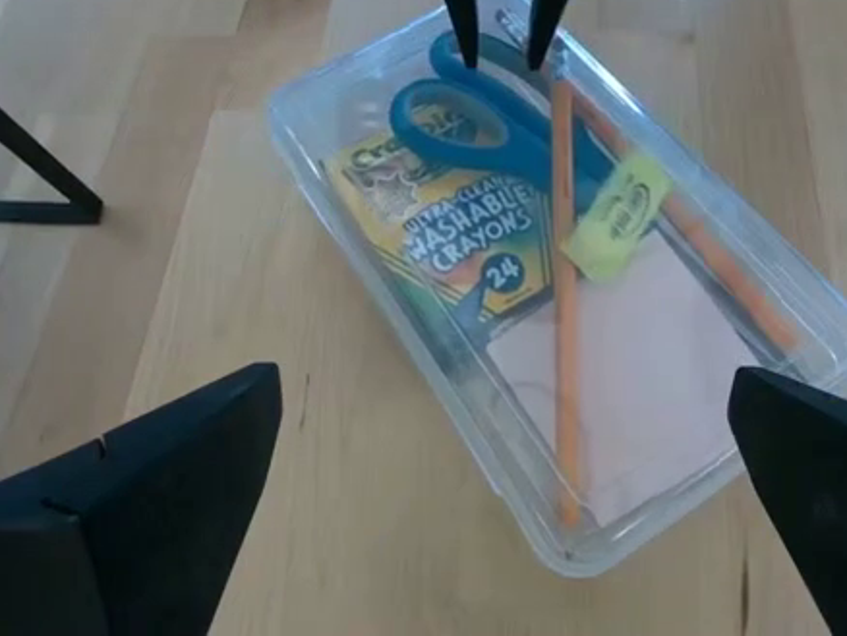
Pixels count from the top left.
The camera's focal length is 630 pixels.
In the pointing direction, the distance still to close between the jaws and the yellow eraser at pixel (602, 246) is 0.135 m.
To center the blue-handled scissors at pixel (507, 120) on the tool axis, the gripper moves 0.014 m to the right and 0.035 m up.
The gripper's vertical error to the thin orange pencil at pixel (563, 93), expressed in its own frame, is 0.045 m up.
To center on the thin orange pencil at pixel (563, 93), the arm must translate right.
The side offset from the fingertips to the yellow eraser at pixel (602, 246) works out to 0.049 m to the right.
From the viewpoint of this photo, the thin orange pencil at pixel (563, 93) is 0.254 m away.
